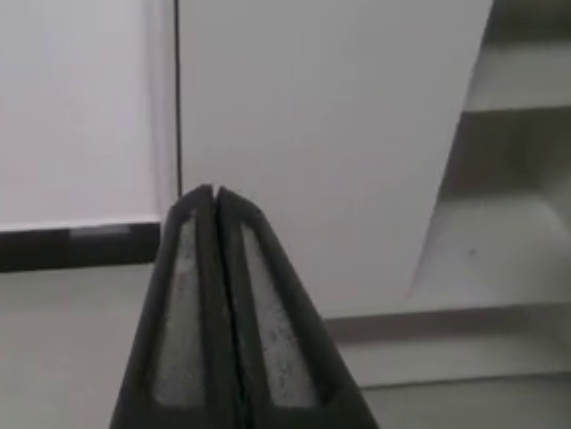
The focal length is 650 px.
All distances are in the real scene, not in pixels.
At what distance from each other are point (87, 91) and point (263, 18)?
28.6 cm

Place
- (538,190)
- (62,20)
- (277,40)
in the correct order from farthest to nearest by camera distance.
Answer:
1. (538,190)
2. (62,20)
3. (277,40)

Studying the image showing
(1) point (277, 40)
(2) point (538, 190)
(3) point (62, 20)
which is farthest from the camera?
(2) point (538, 190)

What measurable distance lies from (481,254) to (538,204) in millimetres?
101

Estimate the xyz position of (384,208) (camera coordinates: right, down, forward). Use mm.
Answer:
(72, -4, 517)

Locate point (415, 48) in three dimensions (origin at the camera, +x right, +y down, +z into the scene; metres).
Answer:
(0.080, -0.106, 0.439)

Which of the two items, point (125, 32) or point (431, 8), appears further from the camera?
point (125, 32)

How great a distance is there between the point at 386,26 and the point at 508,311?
426 mm

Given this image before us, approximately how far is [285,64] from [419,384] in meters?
0.407

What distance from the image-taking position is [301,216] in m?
0.501

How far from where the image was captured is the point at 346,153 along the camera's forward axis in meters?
0.475

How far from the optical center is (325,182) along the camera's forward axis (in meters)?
0.487

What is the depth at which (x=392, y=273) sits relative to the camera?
1.856 ft

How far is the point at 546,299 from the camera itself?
638 mm

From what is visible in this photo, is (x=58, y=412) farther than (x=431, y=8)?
Yes

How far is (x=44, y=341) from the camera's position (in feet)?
2.120

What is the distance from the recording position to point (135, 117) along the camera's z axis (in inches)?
25.52

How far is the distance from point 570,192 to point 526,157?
0.259 feet

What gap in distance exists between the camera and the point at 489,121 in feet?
2.521

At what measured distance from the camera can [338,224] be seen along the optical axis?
0.515 meters

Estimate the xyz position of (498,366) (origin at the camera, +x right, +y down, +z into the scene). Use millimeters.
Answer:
(216, 159, 715)

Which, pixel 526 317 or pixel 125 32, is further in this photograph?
pixel 526 317

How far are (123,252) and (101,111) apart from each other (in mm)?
173
